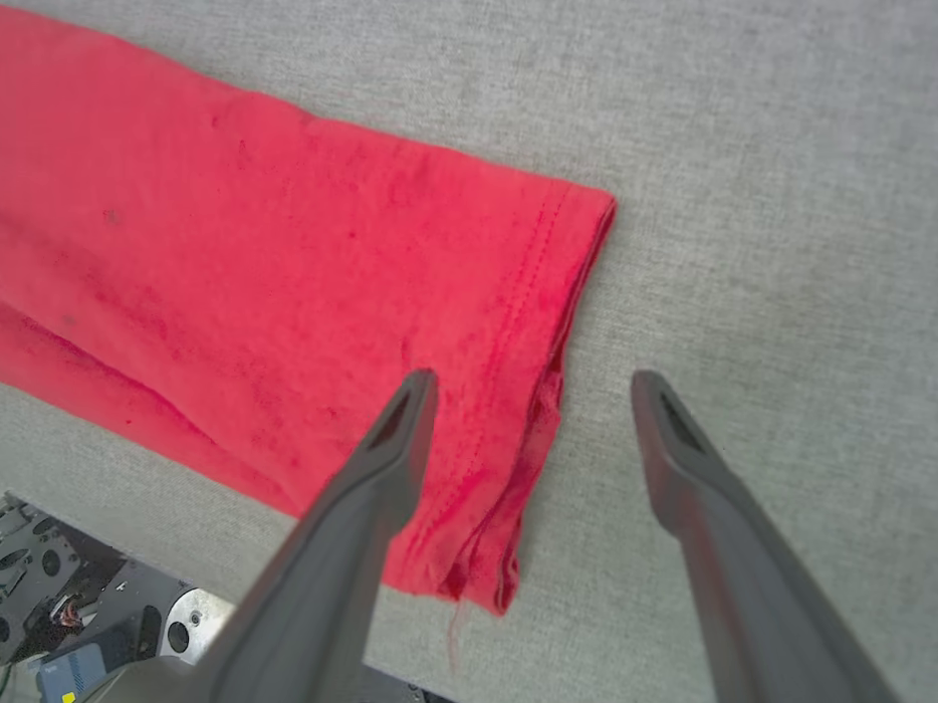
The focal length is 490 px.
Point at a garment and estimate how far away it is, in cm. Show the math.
Pixel: (184, 254)
Edges: (153, 449), (264, 97)
Size in pixels = √((264 − 153)² + (449 − 97)²) = 369 px
Real size ≈ 13.0 cm
Depth = focal length × real size ÷ size in pixels = 490 × 13.0 ÷ 369 = 17.3 cm
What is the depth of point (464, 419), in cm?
14.9
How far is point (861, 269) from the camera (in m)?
0.13
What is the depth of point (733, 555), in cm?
6.9
